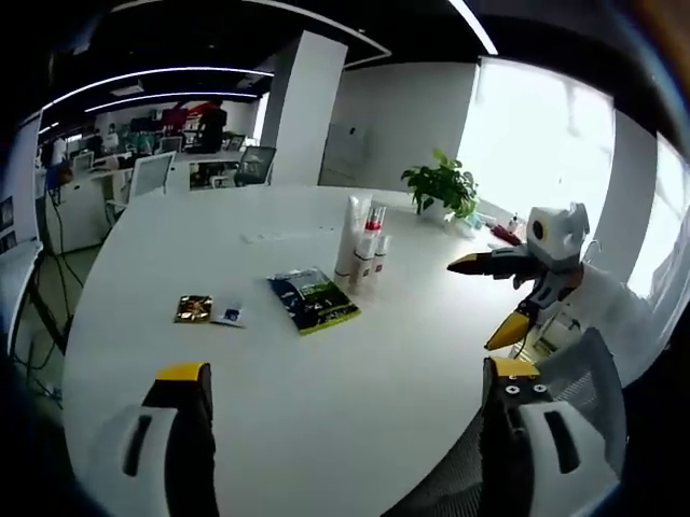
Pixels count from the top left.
As for the green packet at (x=314, y=302) and the gold sachet at (x=194, y=309), the farther away is the green packet.
Pixel (x=381, y=71) and pixel (x=406, y=355) differ in depth, and the closer of them is pixel (x=406, y=355).
The z-distance from the camera to pixel (x=284, y=337) is 31.1 centimetres.
Pixel (x=259, y=288) is at a depth of 39.4 centimetres.
Relative to the camera, pixel (x=369, y=429) sits at a depth of 21.0 centimetres.
The depth of pixel (x=299, y=172) is 288.2 centimetres.
The 3D distance between the green packet at (x=314, y=302) and the gold sachet at (x=194, y=309) comes to 21.1 centimetres.
From where the picture was taken, pixel (x=409, y=350) is about 33.4 centimetres away.
